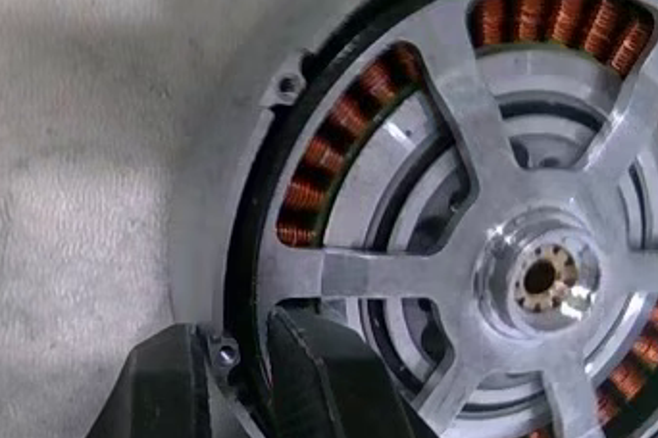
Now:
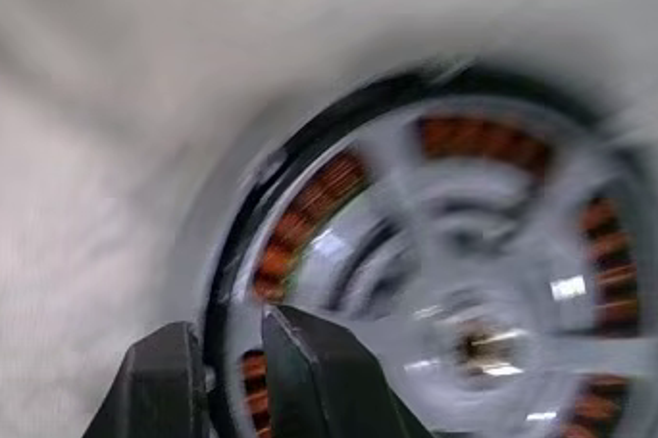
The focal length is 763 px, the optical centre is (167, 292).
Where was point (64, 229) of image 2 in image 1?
out of view
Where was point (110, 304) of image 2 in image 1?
out of view
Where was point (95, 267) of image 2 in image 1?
out of view
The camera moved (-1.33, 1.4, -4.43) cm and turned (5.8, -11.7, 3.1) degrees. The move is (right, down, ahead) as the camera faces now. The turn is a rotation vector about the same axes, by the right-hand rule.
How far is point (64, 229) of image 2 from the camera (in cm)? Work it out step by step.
Same point in image 1: out of view, so can't triangulate
Depth ≈ 15.2 cm
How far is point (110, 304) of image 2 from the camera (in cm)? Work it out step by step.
Same point in image 1: out of view, so can't triangulate
Depth ≈ 15.3 cm
